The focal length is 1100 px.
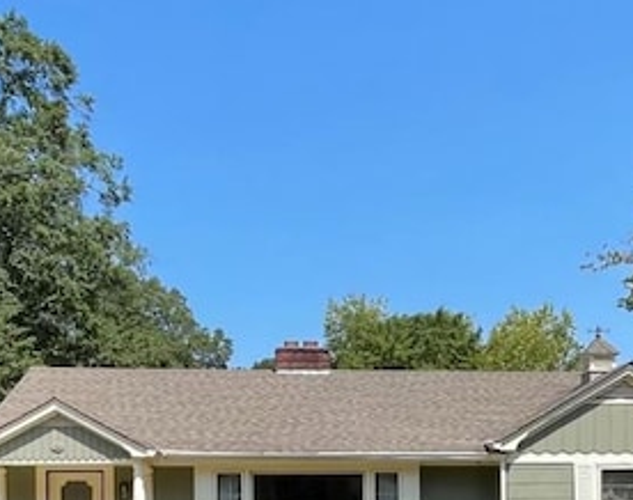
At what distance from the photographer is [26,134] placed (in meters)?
29.9

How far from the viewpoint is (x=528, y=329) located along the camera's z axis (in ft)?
163

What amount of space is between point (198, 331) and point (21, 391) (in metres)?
39.0

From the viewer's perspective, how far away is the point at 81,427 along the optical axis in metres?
16.9

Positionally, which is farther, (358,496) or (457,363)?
(457,363)

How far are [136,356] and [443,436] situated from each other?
50.9 feet

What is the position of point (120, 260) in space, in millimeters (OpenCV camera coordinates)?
(-5727, 318, 32154)

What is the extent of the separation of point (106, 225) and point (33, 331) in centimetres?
356

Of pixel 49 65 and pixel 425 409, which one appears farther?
pixel 49 65

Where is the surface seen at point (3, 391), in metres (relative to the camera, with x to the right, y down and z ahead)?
(-6.99, 3.16, 24.53)

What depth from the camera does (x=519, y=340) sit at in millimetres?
49223

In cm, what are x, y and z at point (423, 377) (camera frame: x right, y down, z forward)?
(206, 247, 2105)

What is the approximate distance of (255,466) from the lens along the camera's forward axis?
17258 mm

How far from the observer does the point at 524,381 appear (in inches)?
826

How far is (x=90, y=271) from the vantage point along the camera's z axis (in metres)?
29.2

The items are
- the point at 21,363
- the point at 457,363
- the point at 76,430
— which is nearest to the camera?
the point at 76,430

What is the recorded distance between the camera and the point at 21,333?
26555 mm

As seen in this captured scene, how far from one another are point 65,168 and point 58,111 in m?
2.31

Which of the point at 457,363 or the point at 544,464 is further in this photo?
the point at 457,363

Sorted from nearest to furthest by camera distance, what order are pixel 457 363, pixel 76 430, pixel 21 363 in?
1. pixel 76 430
2. pixel 21 363
3. pixel 457 363

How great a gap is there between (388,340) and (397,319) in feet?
5.14

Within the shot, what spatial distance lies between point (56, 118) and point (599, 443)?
62.5 ft

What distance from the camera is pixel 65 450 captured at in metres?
16.9
